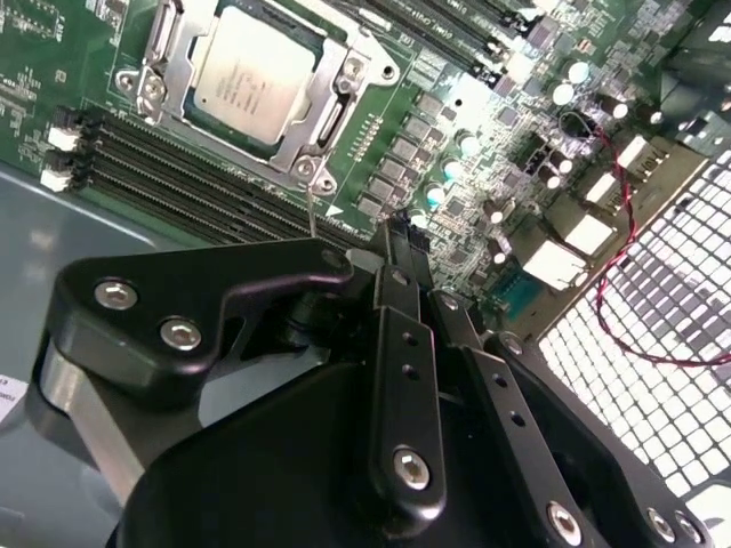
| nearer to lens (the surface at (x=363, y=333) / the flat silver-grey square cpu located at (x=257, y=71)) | the surface at (x=363, y=333) |
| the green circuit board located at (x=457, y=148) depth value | 20.0 cm |
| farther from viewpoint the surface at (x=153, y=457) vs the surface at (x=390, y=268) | the surface at (x=390, y=268) |
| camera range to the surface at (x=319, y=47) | 17.7 cm |
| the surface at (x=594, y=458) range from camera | 9.0 cm |
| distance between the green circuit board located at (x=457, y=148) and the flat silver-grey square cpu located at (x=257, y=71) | 9.0 cm |
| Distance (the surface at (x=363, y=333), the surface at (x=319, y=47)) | 12.8 cm |
